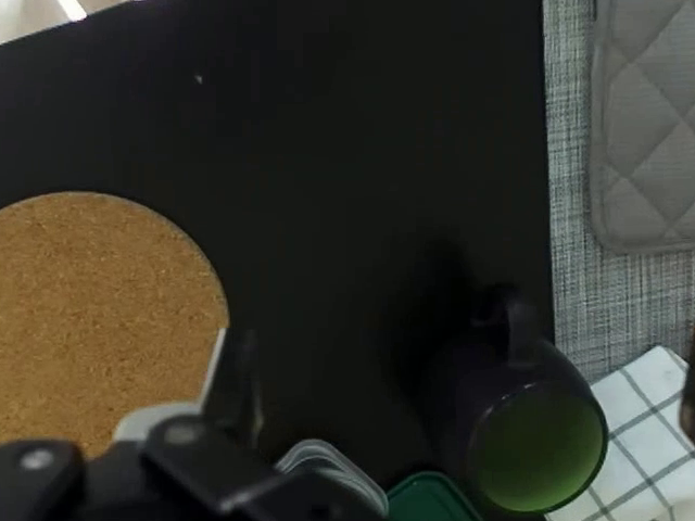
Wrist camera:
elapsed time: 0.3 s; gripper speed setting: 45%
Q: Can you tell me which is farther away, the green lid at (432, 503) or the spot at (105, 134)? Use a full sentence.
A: In terms of distance to the camera, between the green lid at (432, 503) and the spot at (105, 134) the larger belongs to the green lid at (432, 503).
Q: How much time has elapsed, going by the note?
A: The elapsed time is 0.3 s.
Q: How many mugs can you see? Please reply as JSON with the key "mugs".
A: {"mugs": 1}
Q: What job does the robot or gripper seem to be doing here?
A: It seems to be handling kitchen items on a table, though the exact task isn't clear.
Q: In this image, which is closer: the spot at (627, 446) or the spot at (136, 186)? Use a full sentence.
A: Comparing the spot at (627, 446) with the spot at (136, 186), the nearer to the camera is the spot at (136, 186).
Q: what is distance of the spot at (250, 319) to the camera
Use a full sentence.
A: The spot at (250, 319) appears at a camera distance of 52 centimetres.
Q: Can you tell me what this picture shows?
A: A dark surface seen from above holds a round cork mat, a dark mug with a green inside and some plastic items, with a quilted grey pad and a checked cloth off to the right and parts of a gripper at the bottom left.
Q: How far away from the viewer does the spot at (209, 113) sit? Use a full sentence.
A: The range from the camera to the spot at (209, 113) is 47 centimetres.
